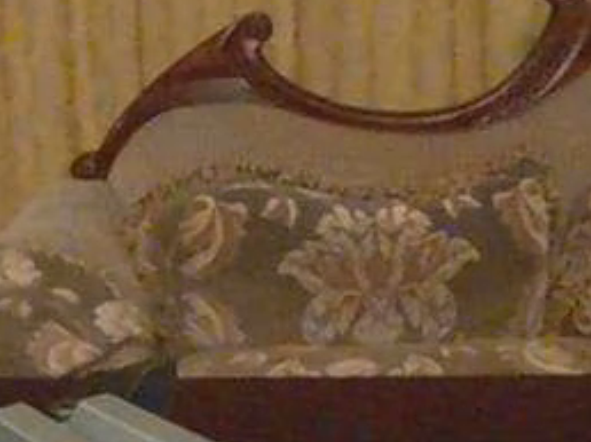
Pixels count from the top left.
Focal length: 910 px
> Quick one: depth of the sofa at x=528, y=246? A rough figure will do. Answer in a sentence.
The sofa at x=528, y=246 sits about 1.5 metres away.
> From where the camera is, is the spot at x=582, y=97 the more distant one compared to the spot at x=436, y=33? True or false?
False
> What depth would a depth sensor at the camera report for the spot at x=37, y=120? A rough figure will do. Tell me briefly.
Roughly 2.2 metres.
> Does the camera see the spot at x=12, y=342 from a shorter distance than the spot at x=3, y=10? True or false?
True
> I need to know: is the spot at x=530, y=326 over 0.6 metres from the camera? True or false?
True
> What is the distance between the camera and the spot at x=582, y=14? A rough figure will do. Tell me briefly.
Roughly 1.6 metres from the viewpoint.
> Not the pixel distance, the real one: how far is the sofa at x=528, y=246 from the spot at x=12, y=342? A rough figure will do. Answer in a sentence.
My estimate is 0.8 metres.
